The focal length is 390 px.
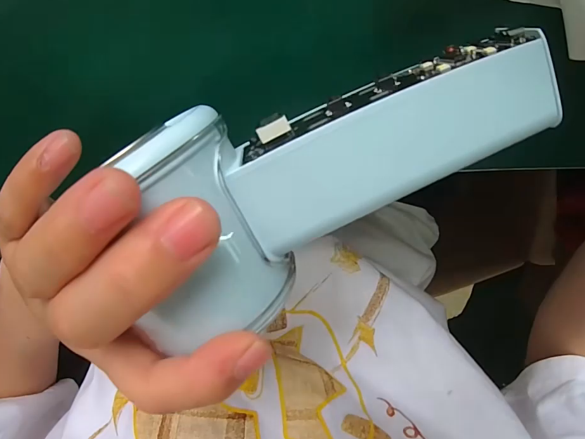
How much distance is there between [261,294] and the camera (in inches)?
4.06

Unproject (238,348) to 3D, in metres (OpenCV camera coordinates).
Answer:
(-0.014, 0.032, 0.092)

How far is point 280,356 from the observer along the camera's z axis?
196mm

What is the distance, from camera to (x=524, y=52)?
0.087 meters

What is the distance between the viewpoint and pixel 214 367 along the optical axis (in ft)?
0.294

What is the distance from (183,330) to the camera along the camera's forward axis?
9.4cm

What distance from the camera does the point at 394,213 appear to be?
0.333 metres

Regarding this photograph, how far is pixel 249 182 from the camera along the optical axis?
0.317 feet

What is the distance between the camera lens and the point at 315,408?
170 millimetres

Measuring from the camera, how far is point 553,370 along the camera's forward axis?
0.738 feet
